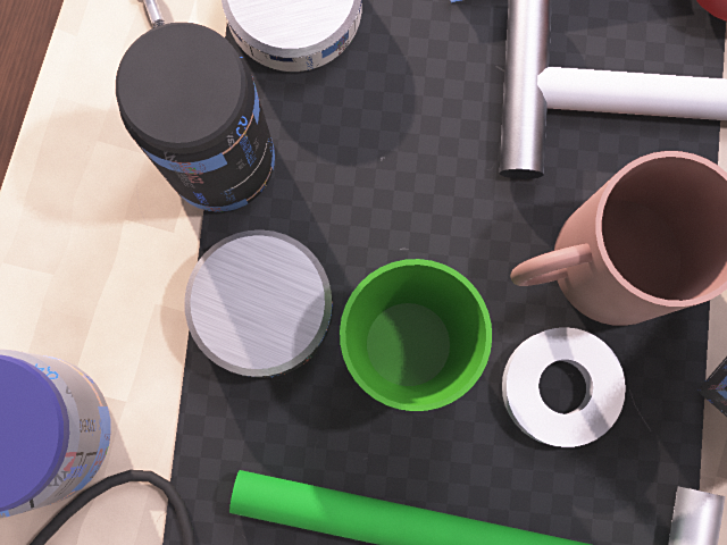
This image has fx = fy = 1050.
Q1. The jar seen at (197, 115) vs the mug seen at (643, 241), which is nearer the lens? Answer in JSON.
A1. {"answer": "jar"}

Q2. Distance between the jar seen at (197, 115) and the cup seen at (416, 335) please
(in inches) Answer in JSON.
A2. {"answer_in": 8.2}

Q3. how far is point (228, 416) from the mug seen at (643, 241) in real life
(in inches) Answer in JSON.
A3. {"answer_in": 10.7}

Q4. In this picture, how far from the camera is the cup seen at (416, 335) in inches? Answer in JSON.
A4. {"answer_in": 24.8}

Q5. How far off is point (310, 294) from whoever took this picture in inches? Answer in JSON.
A5. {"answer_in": 23.7}

Q6. Quick check: how far is point (437, 336) from point (467, 496) in inches? Answer in JSON.
A6. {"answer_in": 3.8}

Q7. From this vantage point, how far off is point (385, 321) in inches? Answer in JSON.
A7. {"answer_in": 24.8}

